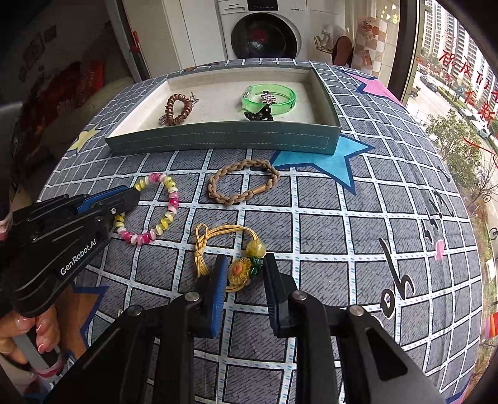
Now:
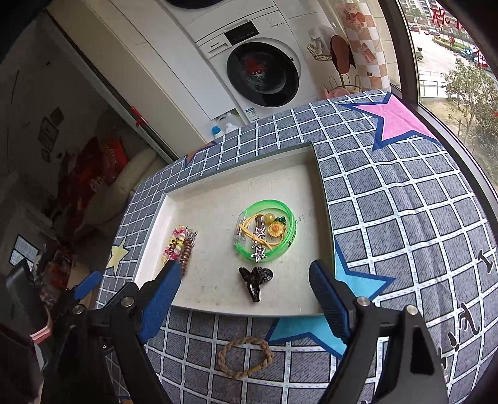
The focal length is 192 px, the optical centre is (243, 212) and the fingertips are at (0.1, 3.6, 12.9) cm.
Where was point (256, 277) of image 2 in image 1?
[264, 114]
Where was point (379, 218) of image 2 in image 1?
[358, 118]
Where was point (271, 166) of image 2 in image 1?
[273, 76]
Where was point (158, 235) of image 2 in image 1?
[152, 103]
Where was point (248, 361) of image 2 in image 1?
[247, 186]
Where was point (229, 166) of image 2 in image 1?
[238, 65]
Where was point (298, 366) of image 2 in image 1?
[305, 191]
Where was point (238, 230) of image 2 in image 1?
[246, 94]
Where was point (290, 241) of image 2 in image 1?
[292, 105]
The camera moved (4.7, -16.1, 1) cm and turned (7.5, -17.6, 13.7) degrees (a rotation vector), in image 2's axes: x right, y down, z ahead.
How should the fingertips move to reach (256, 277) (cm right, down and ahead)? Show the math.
Same point in image 1: (264, 114)
Lens distortion: too large to triangulate
Depth ≈ 18.7 cm
Right of the camera ≈ 1.3 cm
Down from the camera ≈ 6.6 cm
Offset = (right, down, depth) - fingertips = (1.3, 6.6, 18.7) - (0.1, 3.6, 12.9) = (1.2, 3.0, 5.8) cm
Would the fingertips close on that exact spot? no
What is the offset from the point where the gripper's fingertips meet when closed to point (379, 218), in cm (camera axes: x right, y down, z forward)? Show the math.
Same point in image 1: (358, 118)
Lens distortion: too large to triangulate
Depth ≈ 16.9 cm
Right of the camera ≈ 14.7 cm
Down from the camera ≈ 0.7 cm
Offset = (right, down, depth) - fingertips = (14.7, 0.7, 16.9) - (0.1, 3.6, 12.9) = (14.6, -2.9, 4.0) cm
Would the fingertips close on that exact spot? no
